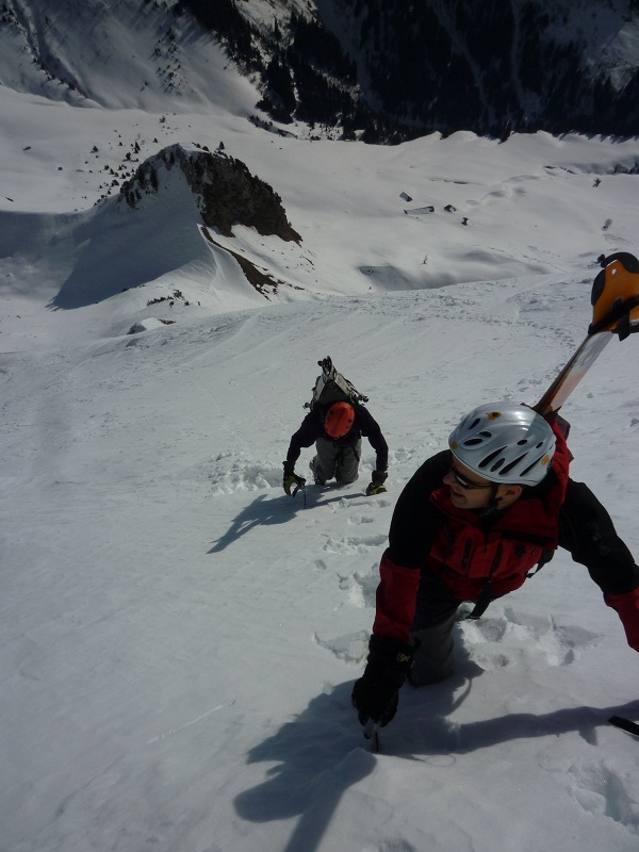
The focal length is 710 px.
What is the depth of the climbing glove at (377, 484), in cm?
540.0
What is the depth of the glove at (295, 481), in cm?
540.0
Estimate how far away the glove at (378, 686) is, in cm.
185.0
